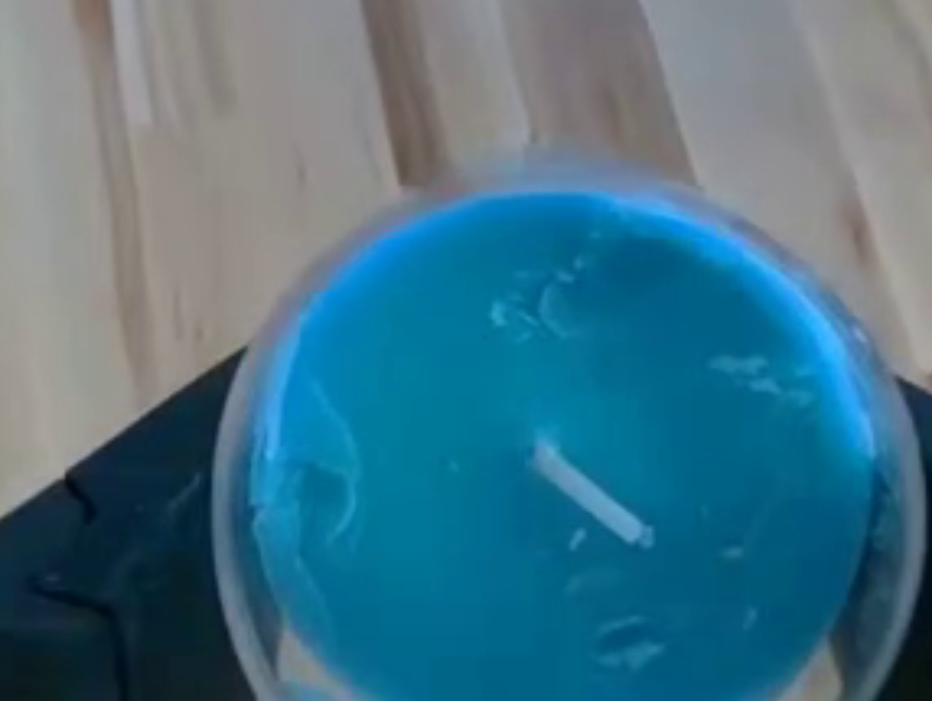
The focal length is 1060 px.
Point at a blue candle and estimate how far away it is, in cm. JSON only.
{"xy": [565, 441], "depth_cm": 7.7}
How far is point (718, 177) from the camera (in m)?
0.319
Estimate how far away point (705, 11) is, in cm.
33.3
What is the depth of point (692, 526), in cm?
7.6
